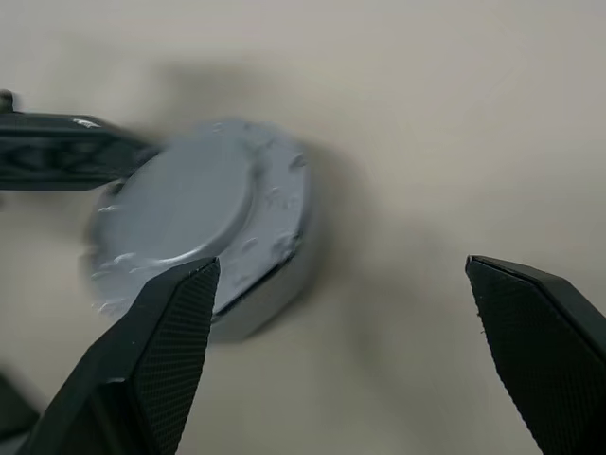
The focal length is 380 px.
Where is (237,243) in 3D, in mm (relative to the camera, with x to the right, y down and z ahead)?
(-22, 5, 132)

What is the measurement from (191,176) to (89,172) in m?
0.05

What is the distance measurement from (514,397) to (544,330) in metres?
0.02

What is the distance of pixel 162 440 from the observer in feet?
0.20

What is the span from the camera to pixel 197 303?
0.270 ft

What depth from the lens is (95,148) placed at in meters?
0.16

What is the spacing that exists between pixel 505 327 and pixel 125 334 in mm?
76

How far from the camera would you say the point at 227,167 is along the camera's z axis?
0.475ft

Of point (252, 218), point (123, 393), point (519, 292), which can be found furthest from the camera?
point (252, 218)

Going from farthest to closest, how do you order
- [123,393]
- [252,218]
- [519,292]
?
[252,218] → [519,292] → [123,393]

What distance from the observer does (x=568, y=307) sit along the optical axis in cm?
6.7

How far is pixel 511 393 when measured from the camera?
0.08m

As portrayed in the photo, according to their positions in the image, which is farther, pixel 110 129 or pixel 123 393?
pixel 110 129

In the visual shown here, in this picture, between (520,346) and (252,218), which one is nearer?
(520,346)

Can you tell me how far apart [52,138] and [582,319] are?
183 mm

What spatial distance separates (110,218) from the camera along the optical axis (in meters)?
0.15

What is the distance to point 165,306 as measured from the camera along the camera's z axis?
68mm

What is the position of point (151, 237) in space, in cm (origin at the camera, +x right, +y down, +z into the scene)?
(-5.6, 0.4, 14.1)

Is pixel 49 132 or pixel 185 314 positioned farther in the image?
pixel 49 132

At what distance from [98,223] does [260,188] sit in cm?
7.4

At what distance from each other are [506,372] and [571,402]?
19 millimetres

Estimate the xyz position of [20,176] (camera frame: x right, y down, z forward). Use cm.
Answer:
(-12.1, -2.2, 16.1)

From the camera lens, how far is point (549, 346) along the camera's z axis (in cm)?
6.7
